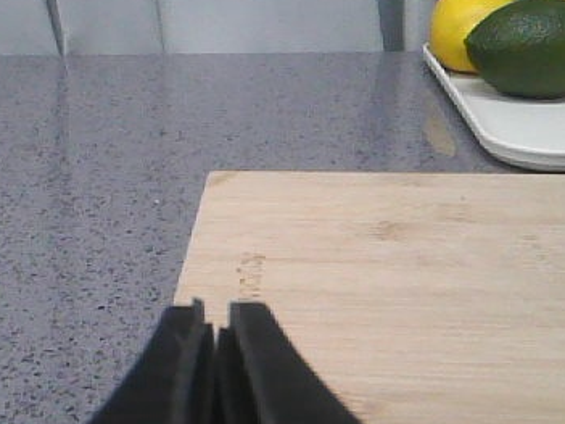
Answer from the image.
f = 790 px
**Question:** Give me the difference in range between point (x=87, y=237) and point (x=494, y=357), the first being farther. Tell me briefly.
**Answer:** Point (x=87, y=237) is farther by 10.5 centimeters.

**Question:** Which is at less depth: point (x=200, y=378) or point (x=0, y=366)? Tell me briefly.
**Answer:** Point (x=200, y=378) is closest.

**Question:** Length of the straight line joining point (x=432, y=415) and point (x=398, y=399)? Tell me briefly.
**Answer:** 1.1 centimeters

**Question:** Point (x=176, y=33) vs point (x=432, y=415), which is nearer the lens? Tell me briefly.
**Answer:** That would be point (x=432, y=415).

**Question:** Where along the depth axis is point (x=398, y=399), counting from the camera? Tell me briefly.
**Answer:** Estimated at 23.3 centimeters.

